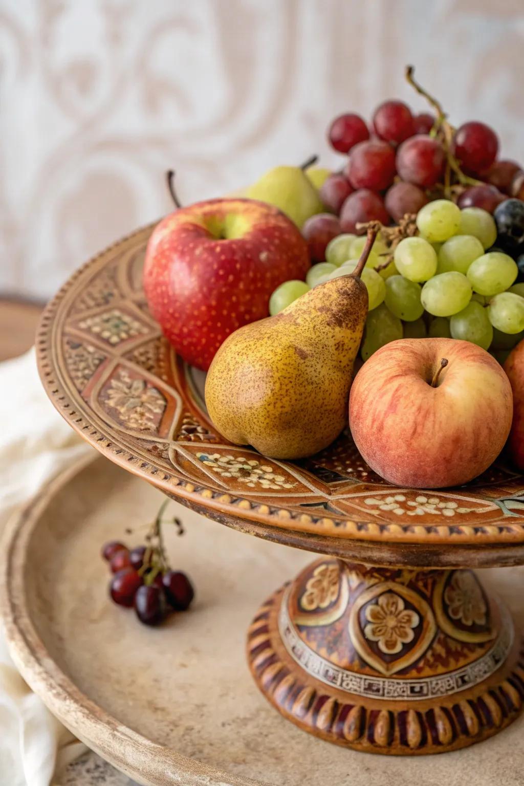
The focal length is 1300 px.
Is it the bunch of red grape @ (145, 582) or the yellow speckled pear @ (290, 370) that's farther from the camera? bunch of red grape
I'm wondering whether the yellow speckled pear @ (290, 370) is less wide than 4.6 centimetres. (yes/no) no
I'm curious how long the yellow speckled pear @ (290, 370) is. Give it in cm. 11.0
Would you mind estimating how wide the dark purple grape @ (475, 146) is (cm)? 2.4
open gripper how much for the red apple @ (218, 271) (cm)? 8.0
Looking at the blushed pink apple @ (430, 412), how wide is it (cm)? 6.7
Depth comparison between the dark purple grape @ (475, 146) and the blushed pink apple @ (430, 412): which is farther? dark purple grape
From where this photo was taken, how far away is the red apple @ (218, 271) (cm)? 62.0
